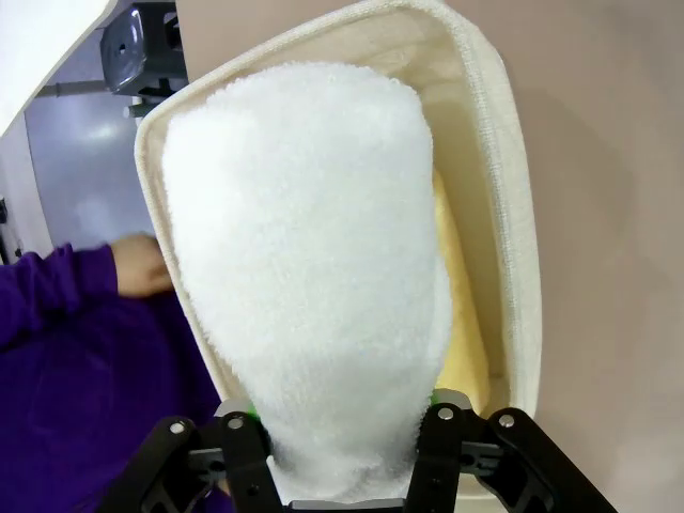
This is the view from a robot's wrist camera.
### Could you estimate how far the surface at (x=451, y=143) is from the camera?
Looks like 25.4 cm.

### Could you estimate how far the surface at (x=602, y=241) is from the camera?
Looks like 23.1 cm.

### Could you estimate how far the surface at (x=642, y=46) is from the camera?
Looks like 17.3 cm.

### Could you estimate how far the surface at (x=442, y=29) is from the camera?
Looks like 14.0 cm.

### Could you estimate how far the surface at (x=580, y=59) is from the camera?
Looks like 19.8 cm.

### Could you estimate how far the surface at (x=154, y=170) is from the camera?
Looks like 24.1 cm.

